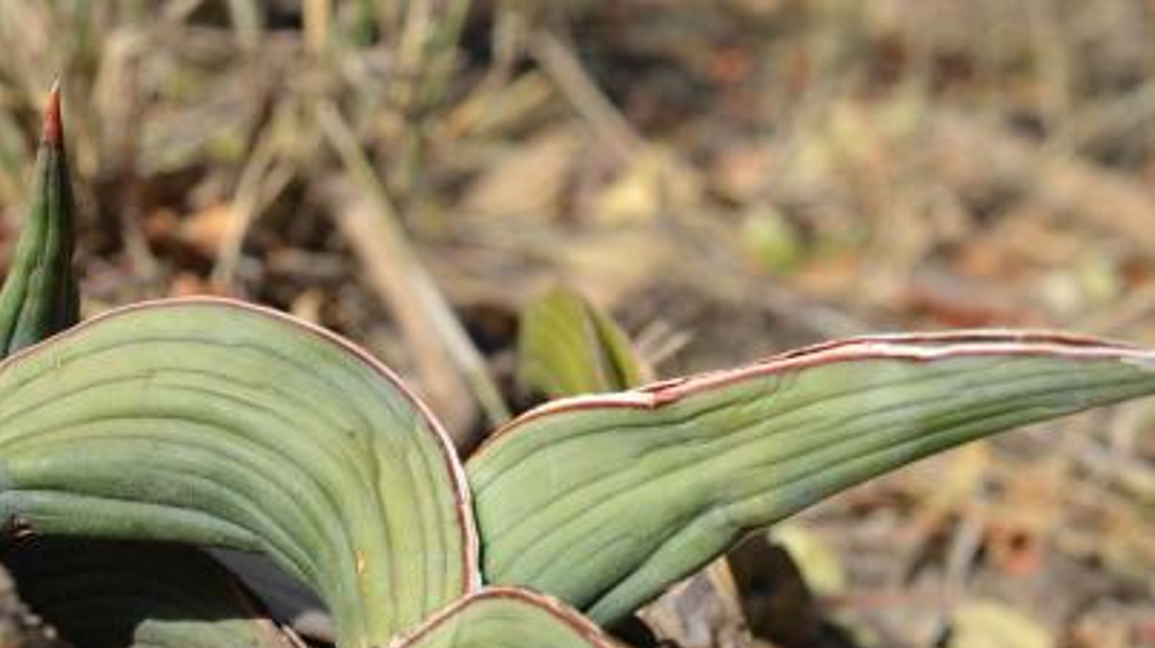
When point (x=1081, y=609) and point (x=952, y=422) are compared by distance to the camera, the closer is point (x=952, y=422).
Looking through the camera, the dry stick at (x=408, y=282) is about 1.300 m away.
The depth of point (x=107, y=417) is 0.722 m.
